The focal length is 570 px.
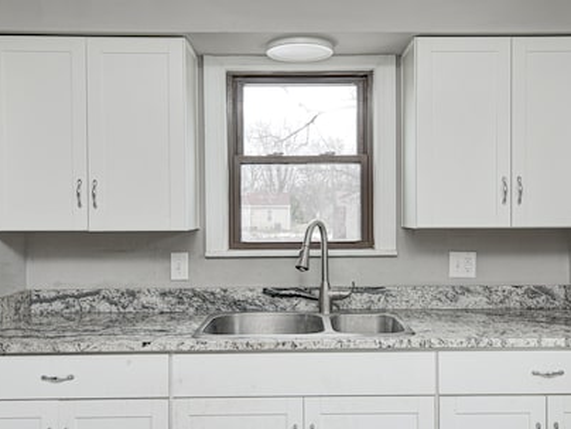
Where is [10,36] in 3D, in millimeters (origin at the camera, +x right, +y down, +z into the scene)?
(-1123, -728, 2373)

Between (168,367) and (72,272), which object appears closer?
(168,367)

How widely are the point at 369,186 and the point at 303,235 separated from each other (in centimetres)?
40

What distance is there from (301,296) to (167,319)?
61cm

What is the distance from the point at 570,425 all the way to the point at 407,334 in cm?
66

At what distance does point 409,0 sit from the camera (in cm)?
230

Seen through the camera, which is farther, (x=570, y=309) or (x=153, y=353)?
(x=570, y=309)

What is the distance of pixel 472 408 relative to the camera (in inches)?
79.2

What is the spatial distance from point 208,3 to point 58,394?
1594 millimetres

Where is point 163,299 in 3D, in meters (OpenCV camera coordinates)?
(-0.57, 0.40, 2.67)

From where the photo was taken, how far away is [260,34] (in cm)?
237

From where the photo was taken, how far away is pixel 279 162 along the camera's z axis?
8.95 feet

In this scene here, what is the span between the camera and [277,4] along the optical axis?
2314mm

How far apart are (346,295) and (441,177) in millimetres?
680

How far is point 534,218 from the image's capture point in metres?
2.32

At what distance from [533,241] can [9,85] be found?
241cm

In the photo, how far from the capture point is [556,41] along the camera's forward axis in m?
2.31

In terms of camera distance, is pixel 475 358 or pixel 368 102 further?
pixel 368 102

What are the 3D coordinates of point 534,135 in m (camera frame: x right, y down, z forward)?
(1.03, -0.33, 2.31)

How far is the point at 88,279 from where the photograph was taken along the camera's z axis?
2691mm

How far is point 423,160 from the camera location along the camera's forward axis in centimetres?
233
